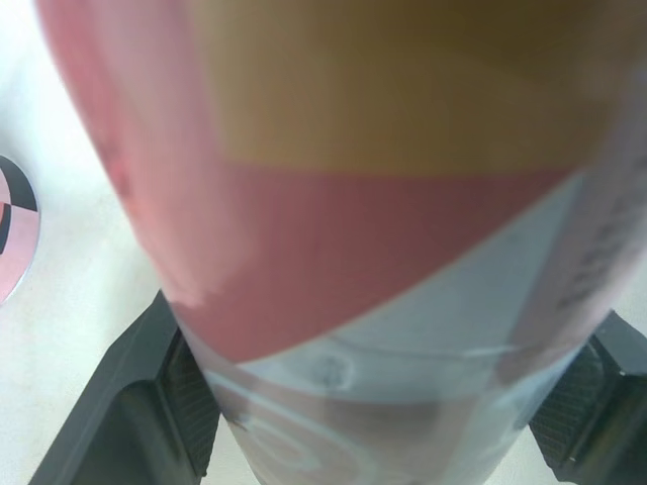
> Using depth, how far is pixel <41, 169> from pixel <120, 79>? In meters, please. Leave out the unit.
0.141
> How far into the scene is pixel <120, 79>, counting from the camera? In meters, please. Leave out the unit.
0.047
> Measure how far pixel <590, 467> and pixel <438, 146> are from each other. In meters, please. Leave out the unit.
0.058
> Quick sanity check: pixel <41, 169> more than 0.21 m out from the camera?
No.
